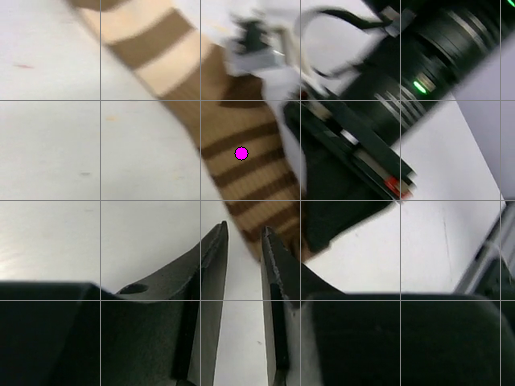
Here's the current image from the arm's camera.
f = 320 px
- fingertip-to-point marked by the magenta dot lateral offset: Left: 7 mm.
